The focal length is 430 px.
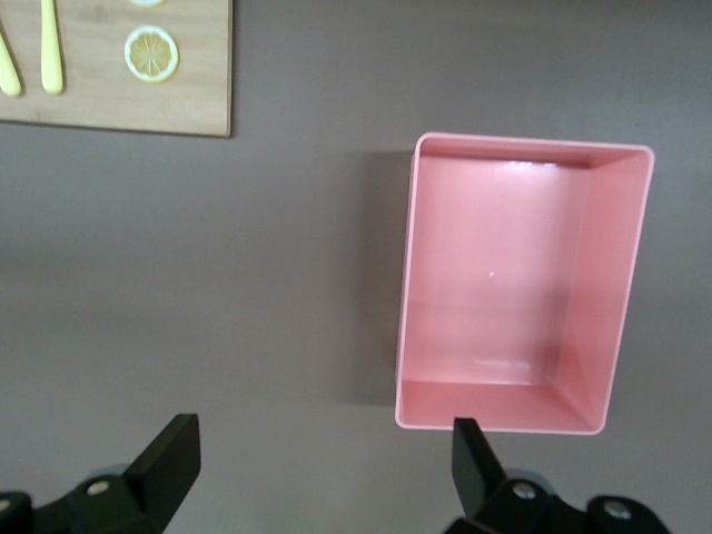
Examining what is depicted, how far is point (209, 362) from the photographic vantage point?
56.9 cm

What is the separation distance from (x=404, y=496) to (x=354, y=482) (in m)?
0.08

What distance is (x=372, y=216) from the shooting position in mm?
532

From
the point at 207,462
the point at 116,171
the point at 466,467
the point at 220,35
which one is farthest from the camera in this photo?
the point at 207,462

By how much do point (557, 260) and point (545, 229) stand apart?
4.4 cm

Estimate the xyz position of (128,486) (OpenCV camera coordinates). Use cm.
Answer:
(-6.0, 5.7, 11.1)

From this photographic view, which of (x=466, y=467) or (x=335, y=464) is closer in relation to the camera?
(x=466, y=467)

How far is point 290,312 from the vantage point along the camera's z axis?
55.6cm

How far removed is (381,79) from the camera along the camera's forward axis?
499 millimetres

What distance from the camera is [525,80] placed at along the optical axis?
1.643 ft

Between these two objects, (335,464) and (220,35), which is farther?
(335,464)

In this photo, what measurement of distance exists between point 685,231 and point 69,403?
2.751 ft

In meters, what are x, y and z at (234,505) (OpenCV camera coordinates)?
(-0.179, 0.340, 0.614)

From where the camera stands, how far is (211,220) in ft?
1.74

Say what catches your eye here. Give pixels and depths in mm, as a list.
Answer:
- empty bin (406,278): 449 mm

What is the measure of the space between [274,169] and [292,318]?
0.620ft

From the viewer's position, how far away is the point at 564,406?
1.744 ft

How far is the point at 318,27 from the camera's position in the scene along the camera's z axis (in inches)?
19.19
